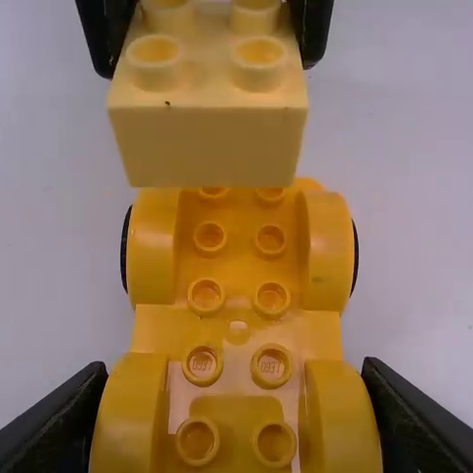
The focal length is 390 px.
Measured against the claw, the round-fendered chassis lies left.
The TCP, moving up or down in the tool frame to center on the block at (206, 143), needs to go 0.06 meters up.
The estimated depth of the block from the camera is 0.07 meters.
